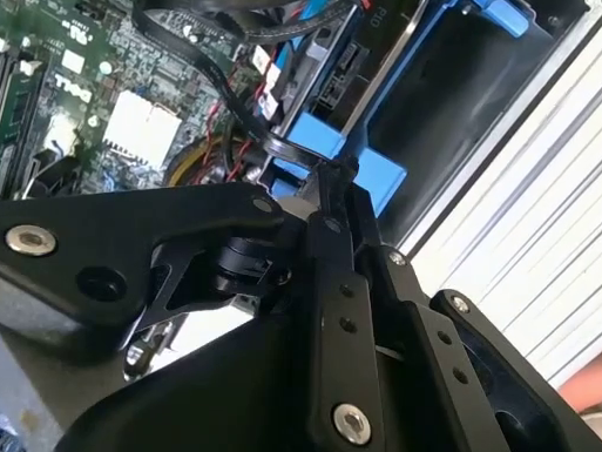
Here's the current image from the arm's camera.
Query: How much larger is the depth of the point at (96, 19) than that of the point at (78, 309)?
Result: 237 mm
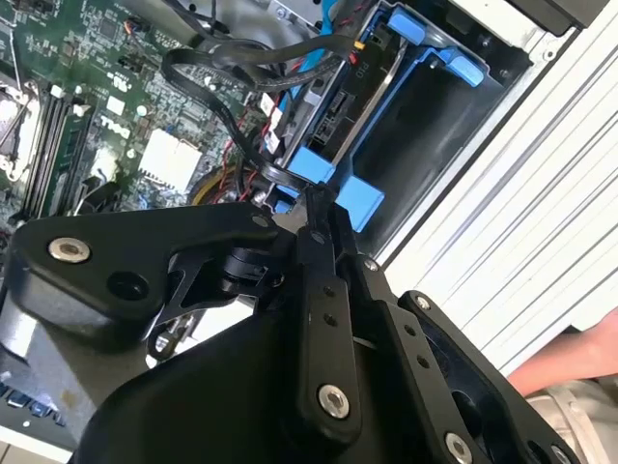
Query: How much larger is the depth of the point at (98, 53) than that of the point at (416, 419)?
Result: 236 mm
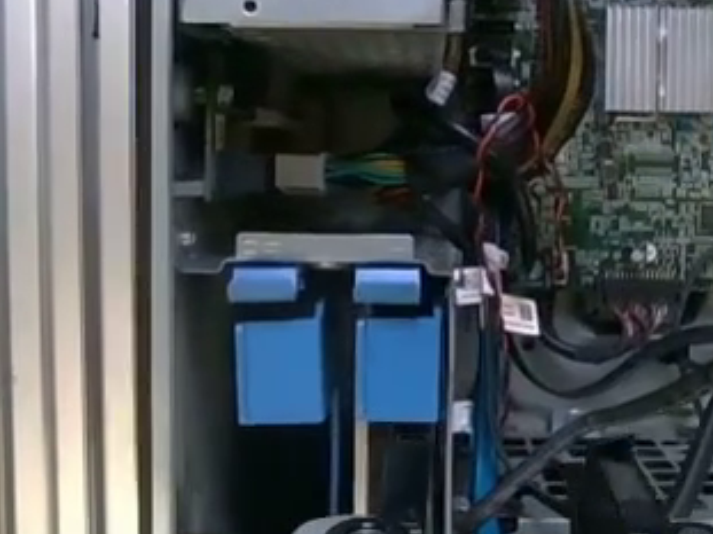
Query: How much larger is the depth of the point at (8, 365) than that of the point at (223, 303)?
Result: 163 mm
